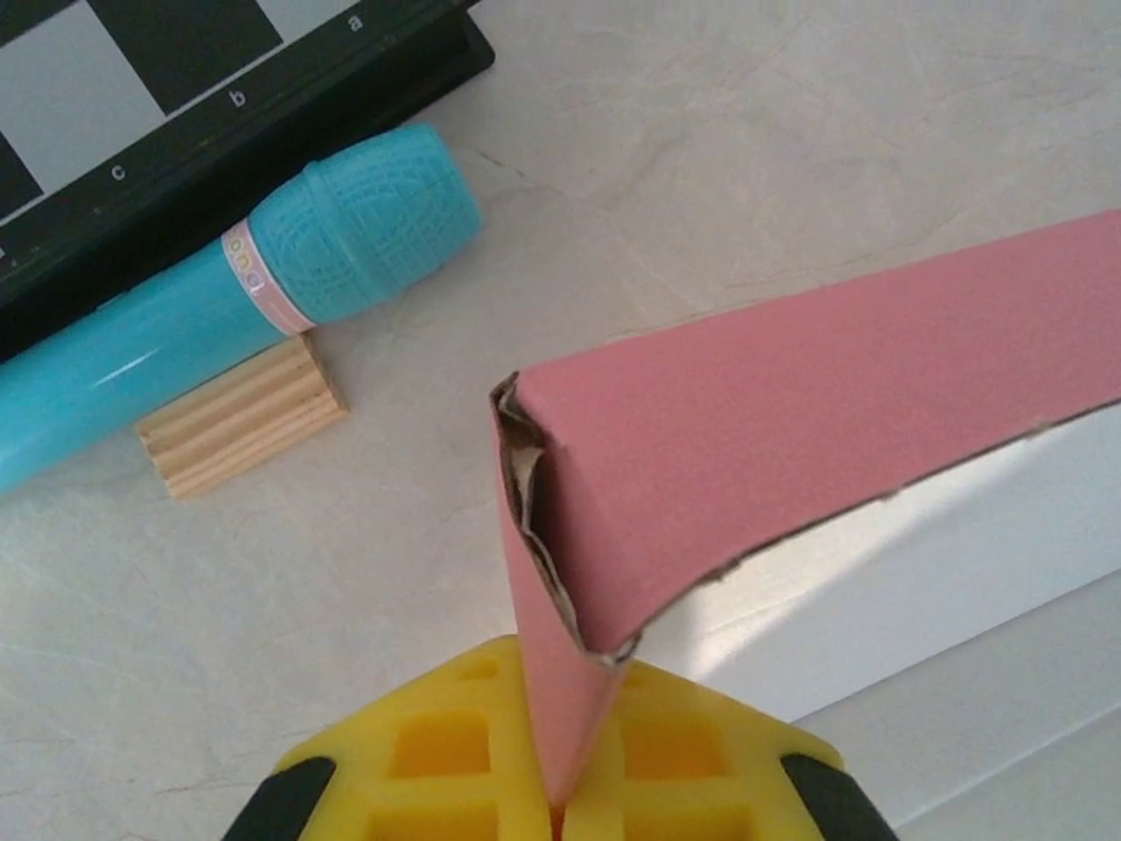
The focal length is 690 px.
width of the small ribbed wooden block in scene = 29mm
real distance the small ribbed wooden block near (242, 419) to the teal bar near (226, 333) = 30mm
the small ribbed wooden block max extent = 61mm
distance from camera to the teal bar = 201mm
